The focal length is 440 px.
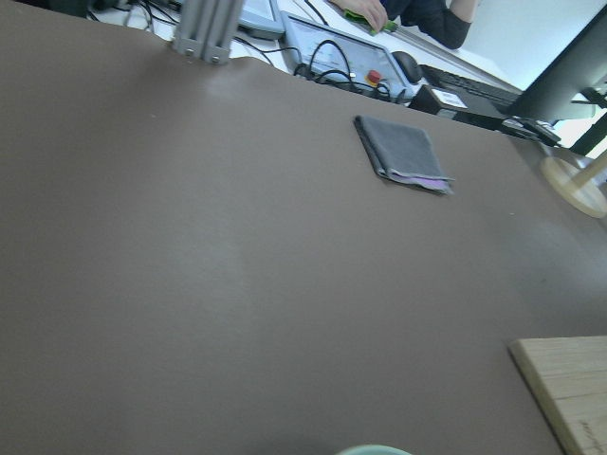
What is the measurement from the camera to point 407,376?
37.8cm

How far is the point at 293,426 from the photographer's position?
311 mm

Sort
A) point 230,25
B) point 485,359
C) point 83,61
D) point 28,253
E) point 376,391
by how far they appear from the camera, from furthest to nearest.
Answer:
point 230,25, point 83,61, point 485,359, point 376,391, point 28,253

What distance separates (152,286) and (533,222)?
0.55m

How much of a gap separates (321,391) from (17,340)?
21.0cm

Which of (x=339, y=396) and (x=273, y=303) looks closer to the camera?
(x=339, y=396)

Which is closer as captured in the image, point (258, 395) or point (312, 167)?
point (258, 395)

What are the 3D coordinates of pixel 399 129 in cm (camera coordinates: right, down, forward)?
(13.9, -14.6, 64.1)

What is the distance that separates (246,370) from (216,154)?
232 mm

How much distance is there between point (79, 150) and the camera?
391mm

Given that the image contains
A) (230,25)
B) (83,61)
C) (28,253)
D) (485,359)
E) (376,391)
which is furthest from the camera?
(230,25)

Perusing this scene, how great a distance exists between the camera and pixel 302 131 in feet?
1.81

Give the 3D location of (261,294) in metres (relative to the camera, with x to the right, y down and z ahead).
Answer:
(-0.036, 0.054, 0.370)

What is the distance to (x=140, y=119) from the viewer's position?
0.45 metres

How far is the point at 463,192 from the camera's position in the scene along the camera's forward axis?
24.38 inches

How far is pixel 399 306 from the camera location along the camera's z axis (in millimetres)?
428

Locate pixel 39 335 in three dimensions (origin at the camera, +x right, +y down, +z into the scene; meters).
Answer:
(-0.170, 0.067, 0.282)

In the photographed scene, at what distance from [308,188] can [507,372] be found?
27.4 centimetres

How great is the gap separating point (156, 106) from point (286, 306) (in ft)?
0.86

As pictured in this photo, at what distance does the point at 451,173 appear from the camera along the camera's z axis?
2.087ft

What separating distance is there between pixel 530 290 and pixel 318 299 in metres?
0.30

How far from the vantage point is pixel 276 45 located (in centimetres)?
79.2
